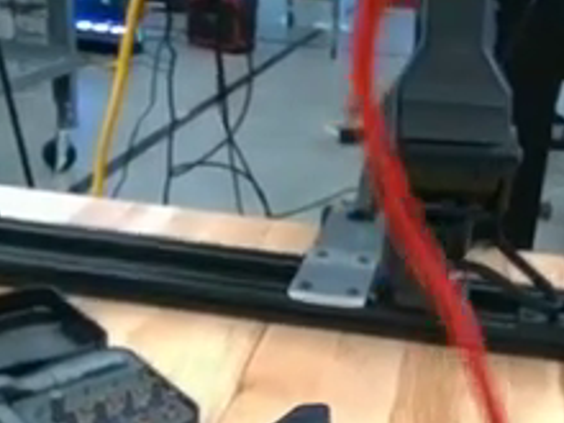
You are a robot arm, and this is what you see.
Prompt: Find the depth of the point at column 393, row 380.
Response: 48.8 centimetres

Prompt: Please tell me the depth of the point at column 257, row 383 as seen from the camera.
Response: 48.3 centimetres

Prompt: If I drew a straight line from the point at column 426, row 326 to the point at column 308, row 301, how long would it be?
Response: 7.9 centimetres

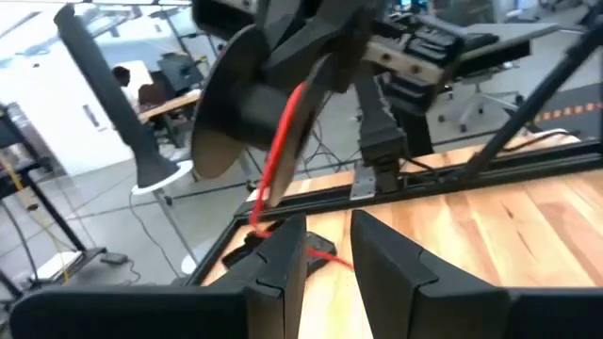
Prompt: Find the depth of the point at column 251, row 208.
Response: 75.7 centimetres

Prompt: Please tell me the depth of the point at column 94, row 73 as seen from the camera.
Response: 161.8 centimetres

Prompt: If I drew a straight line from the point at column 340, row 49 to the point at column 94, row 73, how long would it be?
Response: 188.6 centimetres

